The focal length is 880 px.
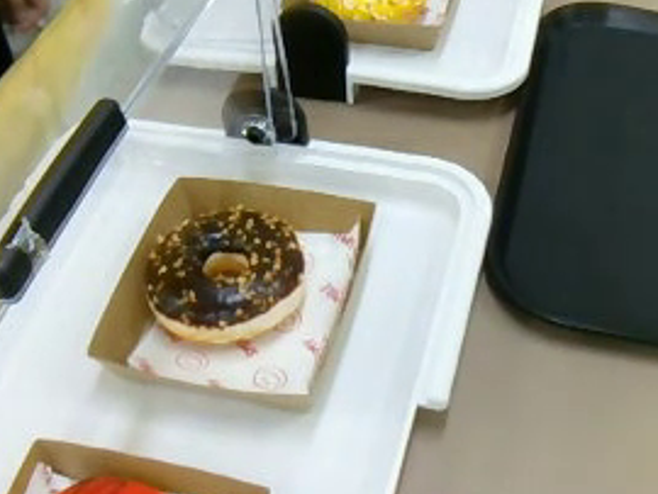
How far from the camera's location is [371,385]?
47.7 cm

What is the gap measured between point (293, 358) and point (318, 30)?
25.3cm

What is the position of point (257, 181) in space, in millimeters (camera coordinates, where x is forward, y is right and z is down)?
(581, -48, -44)

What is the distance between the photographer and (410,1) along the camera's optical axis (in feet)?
2.275

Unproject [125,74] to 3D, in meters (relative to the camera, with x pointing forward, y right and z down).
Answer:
(0.387, -0.092, -0.079)

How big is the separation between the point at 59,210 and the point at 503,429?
0.269m

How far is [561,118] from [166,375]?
0.341 m

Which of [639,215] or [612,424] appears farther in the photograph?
[639,215]

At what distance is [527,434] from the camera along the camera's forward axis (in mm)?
456

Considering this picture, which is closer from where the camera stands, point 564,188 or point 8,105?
point 8,105

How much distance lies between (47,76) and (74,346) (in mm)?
180

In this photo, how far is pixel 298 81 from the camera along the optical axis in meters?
0.650

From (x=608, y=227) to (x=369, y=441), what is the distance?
22.0 centimetres

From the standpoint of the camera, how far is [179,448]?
45.9 cm

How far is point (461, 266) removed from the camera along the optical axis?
504mm

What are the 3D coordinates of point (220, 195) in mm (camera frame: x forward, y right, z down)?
(558, -69, -33)

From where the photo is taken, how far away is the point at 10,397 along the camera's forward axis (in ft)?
1.621

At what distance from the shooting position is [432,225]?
552mm

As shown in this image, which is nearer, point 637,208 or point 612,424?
point 612,424

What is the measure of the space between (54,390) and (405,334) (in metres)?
0.207

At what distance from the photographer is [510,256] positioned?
1.768ft
